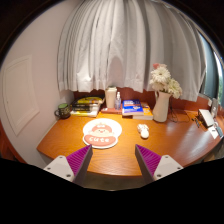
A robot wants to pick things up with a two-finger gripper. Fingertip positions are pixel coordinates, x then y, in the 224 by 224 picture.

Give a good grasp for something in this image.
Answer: [[137, 133], [149, 131]]

